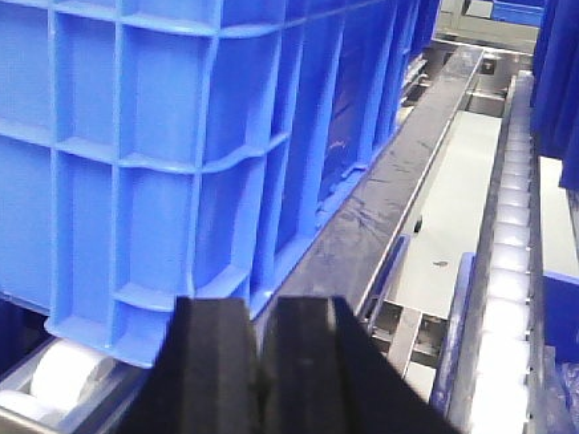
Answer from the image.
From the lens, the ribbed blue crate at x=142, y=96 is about twenty-two centimetres away.
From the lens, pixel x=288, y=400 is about nine centimetres away.
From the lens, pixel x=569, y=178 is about fifty centimetres away.
